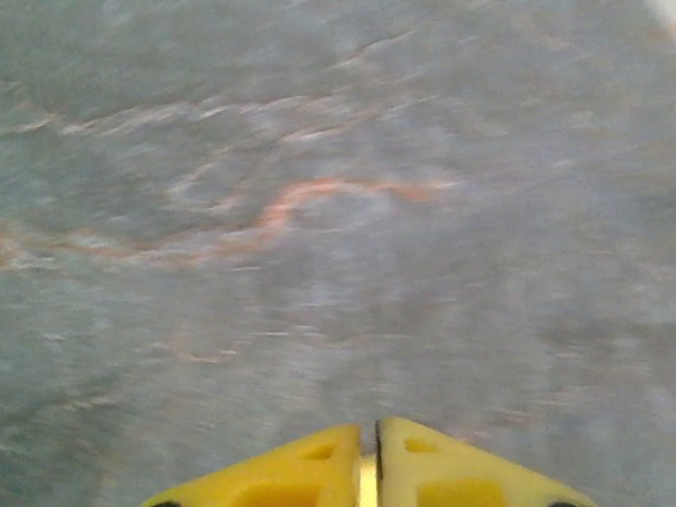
The point at (91, 93) or the point at (408, 357), which one's closer? point at (91, 93)
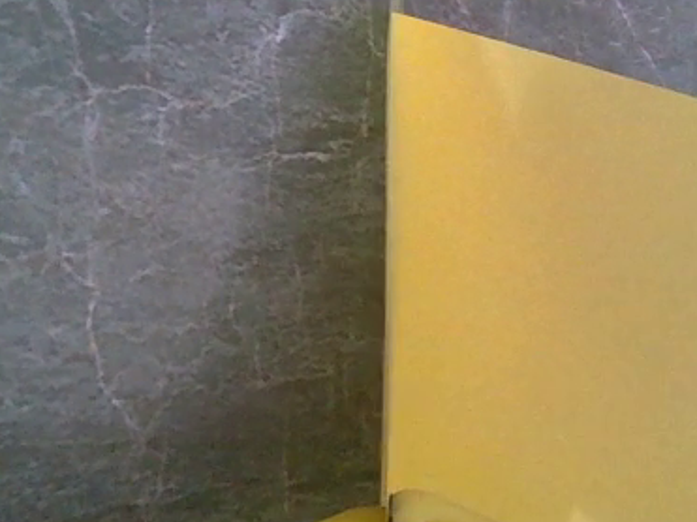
The point at (519, 496) or the point at (119, 383), which one's closer? point at (119, 383)
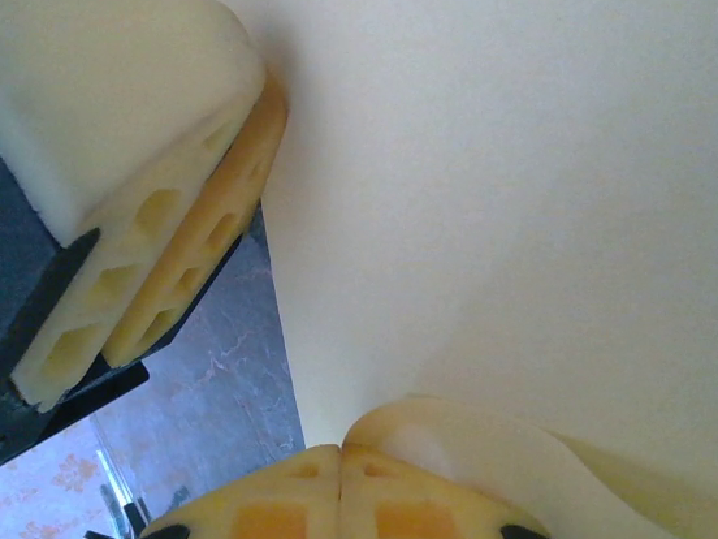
The point at (241, 359) or the point at (323, 399), which one's closer? point at (323, 399)
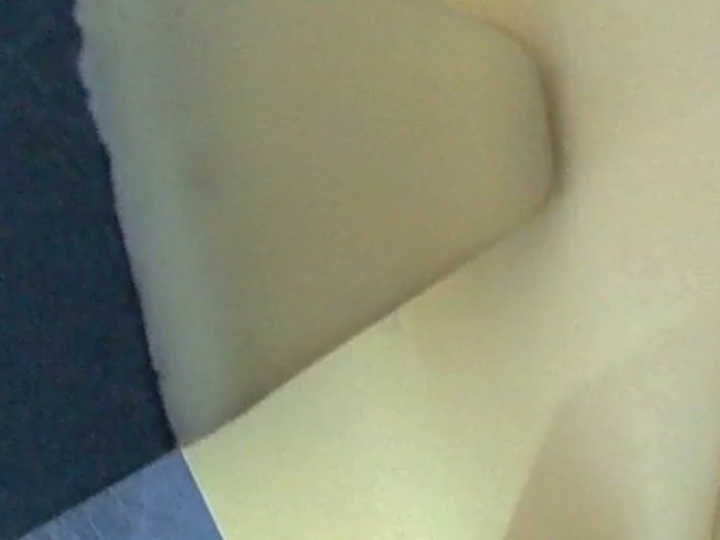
The point at (592, 251) or the point at (151, 308), which one's closer? point at (151, 308)
